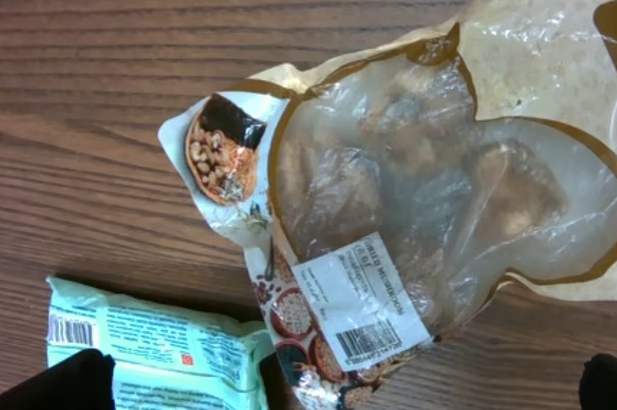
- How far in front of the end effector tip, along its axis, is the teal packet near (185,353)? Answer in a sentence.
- The fingertips would come level with the teal packet near (185,353) after a forward move of 0.088 metres.
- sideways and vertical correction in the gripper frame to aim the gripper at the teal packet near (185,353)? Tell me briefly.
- Go 0.078 metres to the left and 0.075 metres down.
